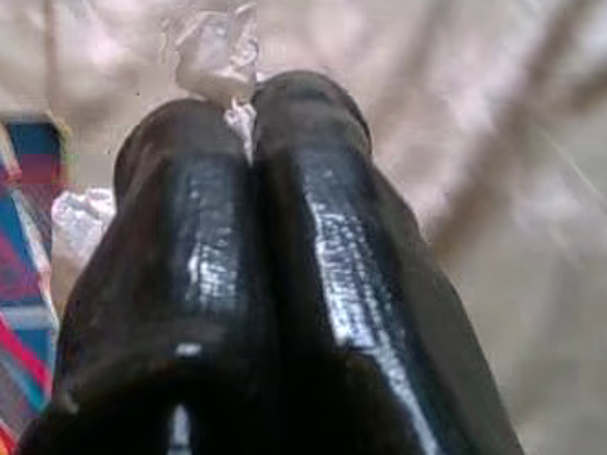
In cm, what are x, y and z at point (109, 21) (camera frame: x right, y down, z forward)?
(-7.8, -8.2, 28.5)

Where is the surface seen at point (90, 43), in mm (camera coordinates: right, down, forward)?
(-83, -72, 279)

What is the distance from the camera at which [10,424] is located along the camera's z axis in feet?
0.684

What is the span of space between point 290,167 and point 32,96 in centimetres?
21.7

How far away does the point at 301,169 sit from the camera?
72 mm

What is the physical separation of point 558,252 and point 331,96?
21.1cm

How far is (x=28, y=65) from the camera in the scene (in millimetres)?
268

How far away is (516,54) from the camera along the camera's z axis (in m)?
0.316

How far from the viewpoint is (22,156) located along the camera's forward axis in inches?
9.40

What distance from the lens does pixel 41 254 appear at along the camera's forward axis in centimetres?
22.9

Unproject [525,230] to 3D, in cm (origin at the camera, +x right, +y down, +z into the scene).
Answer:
(8.2, 0.1, 28.7)

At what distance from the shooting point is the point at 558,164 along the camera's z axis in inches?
11.88

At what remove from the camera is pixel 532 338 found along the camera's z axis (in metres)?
0.270

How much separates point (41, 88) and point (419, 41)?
0.506 feet

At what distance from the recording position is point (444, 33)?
315 millimetres

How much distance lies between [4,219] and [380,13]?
0.177 meters

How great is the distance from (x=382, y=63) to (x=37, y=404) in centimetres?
18.6

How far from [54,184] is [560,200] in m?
0.190
